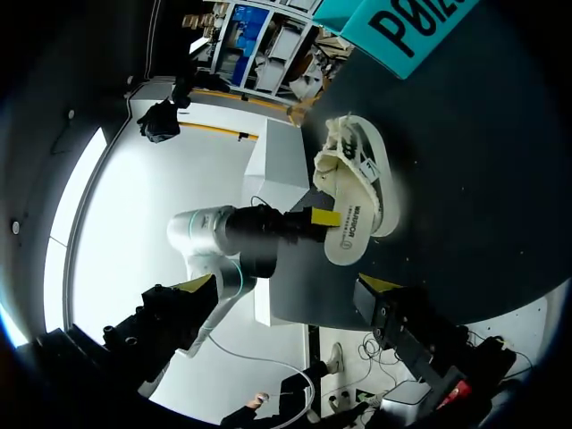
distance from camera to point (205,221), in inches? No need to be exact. 13
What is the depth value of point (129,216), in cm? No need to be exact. 130
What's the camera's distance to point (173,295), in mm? 71
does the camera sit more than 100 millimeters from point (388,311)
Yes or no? no
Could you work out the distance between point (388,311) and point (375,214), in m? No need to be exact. 0.21
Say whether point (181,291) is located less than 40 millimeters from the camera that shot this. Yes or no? no
